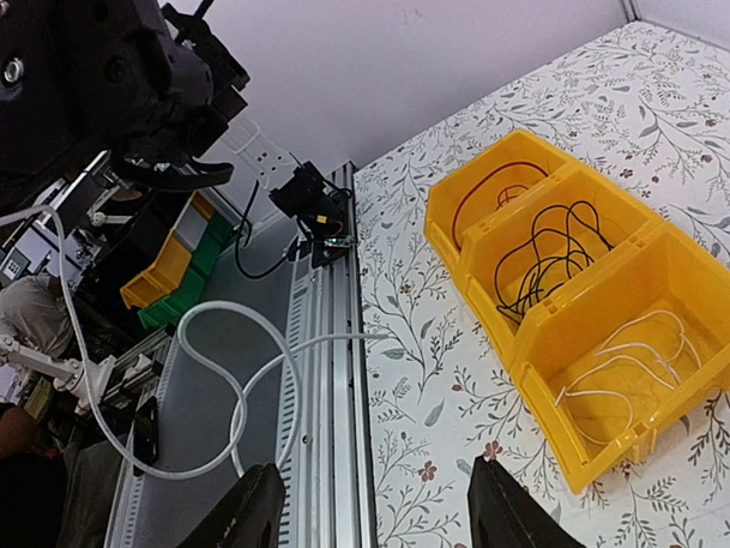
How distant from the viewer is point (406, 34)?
0.700 metres

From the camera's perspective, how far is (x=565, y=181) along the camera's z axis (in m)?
0.354

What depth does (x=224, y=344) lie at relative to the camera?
0.694m

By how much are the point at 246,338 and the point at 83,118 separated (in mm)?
608

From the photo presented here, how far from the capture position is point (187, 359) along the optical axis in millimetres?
749

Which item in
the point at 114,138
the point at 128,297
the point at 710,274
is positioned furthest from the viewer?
the point at 128,297

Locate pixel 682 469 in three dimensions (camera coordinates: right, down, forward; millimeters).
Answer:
(229, 141, 210)

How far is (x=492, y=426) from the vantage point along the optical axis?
332 millimetres

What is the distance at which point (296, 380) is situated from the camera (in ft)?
1.650

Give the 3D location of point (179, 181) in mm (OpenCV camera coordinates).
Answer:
(-85, -42, 171)

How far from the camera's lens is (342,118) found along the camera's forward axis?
2.671 feet

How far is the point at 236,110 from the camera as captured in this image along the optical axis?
0.244 meters

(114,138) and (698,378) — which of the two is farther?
(698,378)

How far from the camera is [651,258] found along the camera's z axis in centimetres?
26.5

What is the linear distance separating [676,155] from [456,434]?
40.7cm

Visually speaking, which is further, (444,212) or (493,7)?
(493,7)

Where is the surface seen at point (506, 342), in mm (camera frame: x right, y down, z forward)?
(120, 58, 330)

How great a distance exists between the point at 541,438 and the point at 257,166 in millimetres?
505

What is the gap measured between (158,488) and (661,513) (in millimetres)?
663

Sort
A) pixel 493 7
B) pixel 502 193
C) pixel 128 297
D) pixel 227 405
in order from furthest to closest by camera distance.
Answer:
pixel 128 297, pixel 493 7, pixel 227 405, pixel 502 193

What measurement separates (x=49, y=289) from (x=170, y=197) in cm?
205.8

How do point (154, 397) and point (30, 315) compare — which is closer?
point (154, 397)

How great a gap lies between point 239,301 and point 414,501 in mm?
548
